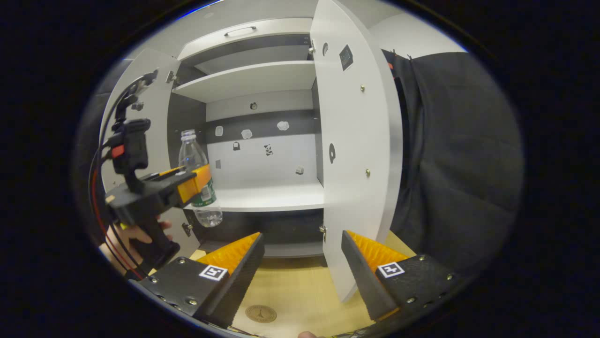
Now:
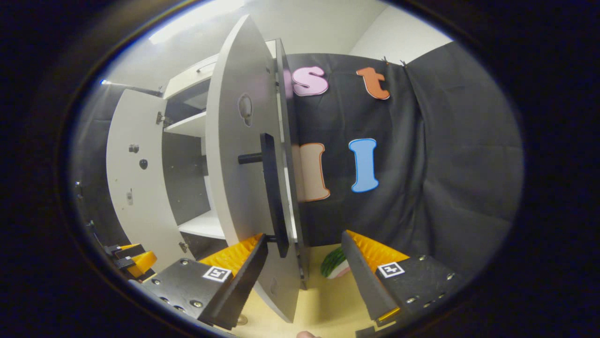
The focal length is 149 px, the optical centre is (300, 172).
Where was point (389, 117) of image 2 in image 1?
hidden
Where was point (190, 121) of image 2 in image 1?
[208, 79]
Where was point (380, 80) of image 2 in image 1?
[391, 69]
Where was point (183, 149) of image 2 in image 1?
[188, 112]
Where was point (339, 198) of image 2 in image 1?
hidden
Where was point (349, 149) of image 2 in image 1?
hidden
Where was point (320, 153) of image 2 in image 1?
hidden
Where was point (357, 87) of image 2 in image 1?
hidden
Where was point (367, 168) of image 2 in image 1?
hidden
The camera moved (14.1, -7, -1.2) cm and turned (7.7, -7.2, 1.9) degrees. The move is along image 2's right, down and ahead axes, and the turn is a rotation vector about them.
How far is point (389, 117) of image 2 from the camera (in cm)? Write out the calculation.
Same point in image 1: hidden, so can't triangulate
Depth by eye ≈ 63.1 cm
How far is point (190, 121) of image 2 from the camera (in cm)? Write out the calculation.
Same point in image 1: (208, 79)
Lens distortion: too large to triangulate
Depth by eye ≈ 40.9 cm
